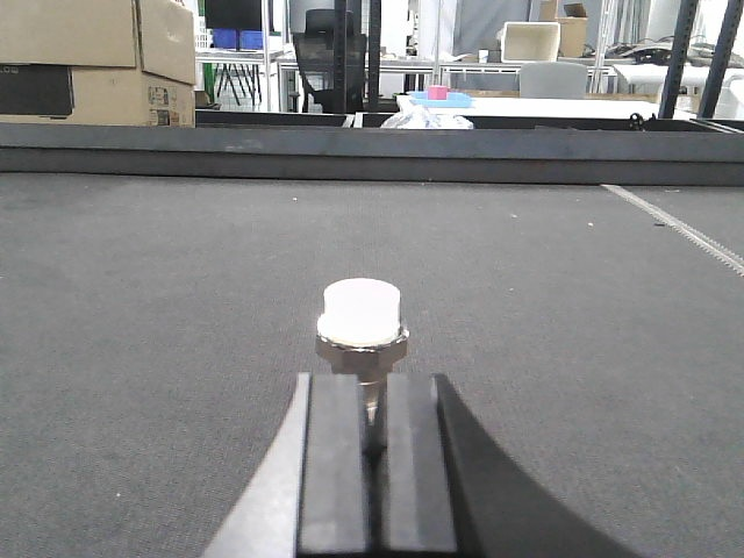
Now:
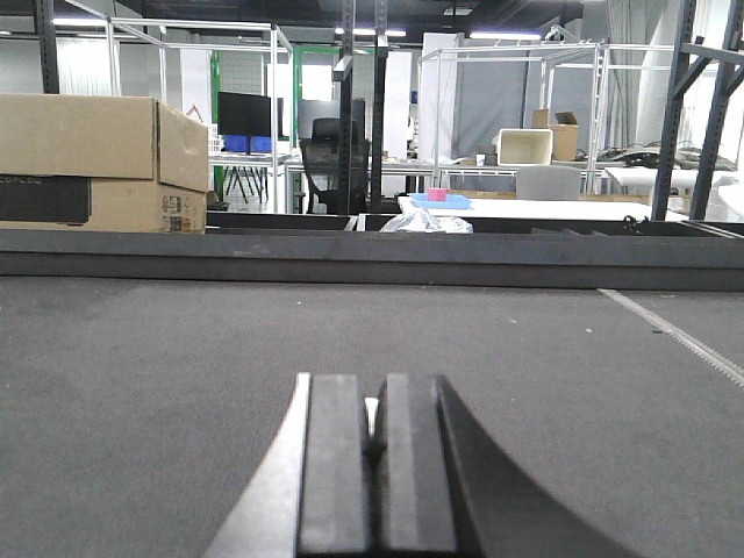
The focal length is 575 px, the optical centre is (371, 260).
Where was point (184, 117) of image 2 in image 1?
[166, 1]
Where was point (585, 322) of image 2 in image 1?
[587, 216]
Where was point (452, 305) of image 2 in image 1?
[452, 200]
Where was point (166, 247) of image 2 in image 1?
[155, 141]
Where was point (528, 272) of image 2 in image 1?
[530, 168]
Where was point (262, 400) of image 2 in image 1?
[259, 290]
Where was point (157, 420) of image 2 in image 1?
[154, 308]
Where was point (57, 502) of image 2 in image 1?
[56, 384]
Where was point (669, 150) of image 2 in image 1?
[681, 46]
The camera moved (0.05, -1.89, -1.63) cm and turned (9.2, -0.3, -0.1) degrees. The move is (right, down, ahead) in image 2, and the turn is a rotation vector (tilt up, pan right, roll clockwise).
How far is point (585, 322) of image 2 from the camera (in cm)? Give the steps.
Same point in image 1: (587, 216)
Lens distortion: small
Corrected for the turn = (587, 216) rotated by (-9.2, 0.3, 0.1) degrees = (591, 309)
Shift in y = 309 - 322 = -13 px
Pixels from centre = 309 - 260 = 49 px
Depth = (focal length · move down - pixels from centre · move ahead) / shift = (575 · (-1.89) - 49 · (-1.63)) / (-13) = (-1086.75 - (-79.87)) / (-13) = -1006.88 / (-13) = 77.5 cm
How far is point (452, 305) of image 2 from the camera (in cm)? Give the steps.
Same point in image 1: (452, 200)
Lens distortion: small
Corrected for the turn = (452, 200) rotated by (-9.2, 0.3, 0.1) degrees = (455, 293)
Shift in y = 293 - 305 = -12 px
Pixels from centre = 293 - 260 = 33 px
Depth = (focal length · move down - pixels from centre · move ahead) / shift = (575 · (-1.89) - 33 · (-1.63)) / (-12) = (-1086.75 - (-53.79)) / (-12) = -1032.96 / (-12) = 86.1 cm
